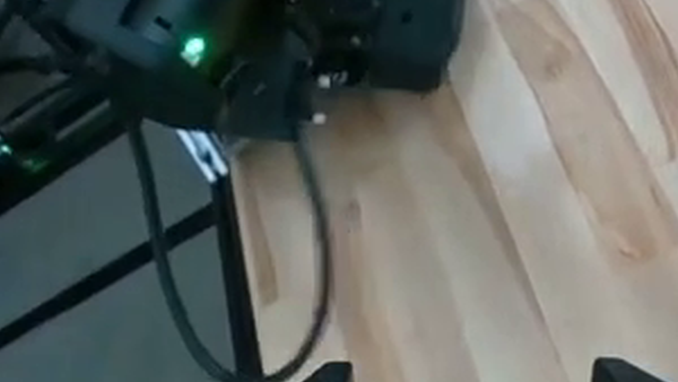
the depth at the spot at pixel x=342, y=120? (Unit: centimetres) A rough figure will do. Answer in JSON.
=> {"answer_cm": 55}
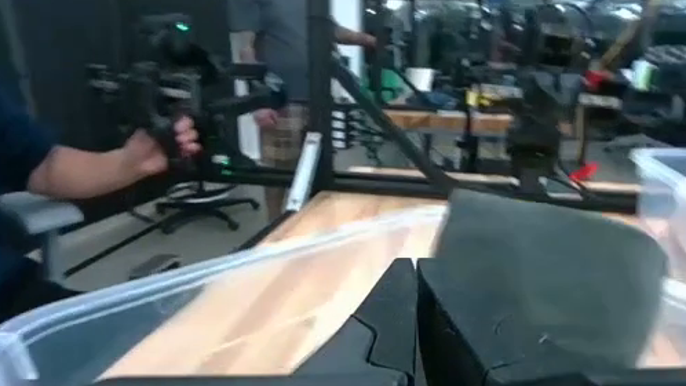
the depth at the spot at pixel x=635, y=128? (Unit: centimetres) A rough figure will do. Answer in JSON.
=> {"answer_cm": 402}
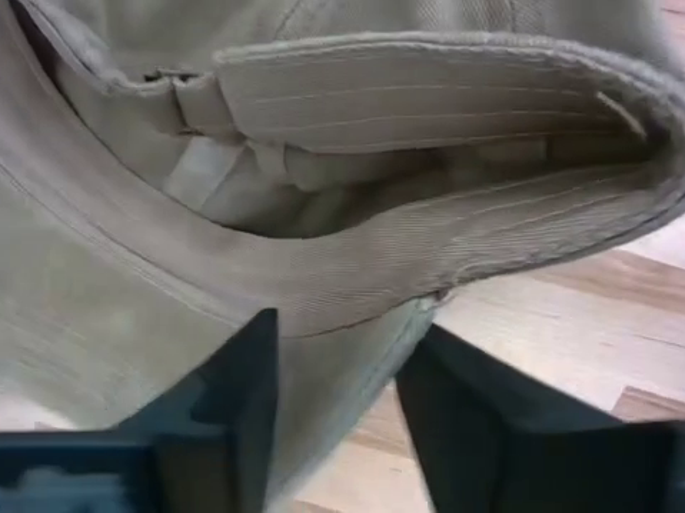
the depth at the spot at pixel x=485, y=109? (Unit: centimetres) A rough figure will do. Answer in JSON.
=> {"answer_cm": 11}
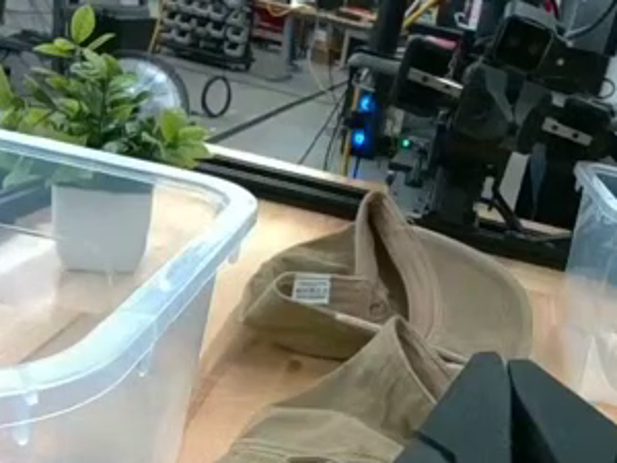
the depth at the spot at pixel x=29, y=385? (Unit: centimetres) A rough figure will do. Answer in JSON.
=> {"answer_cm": 17}
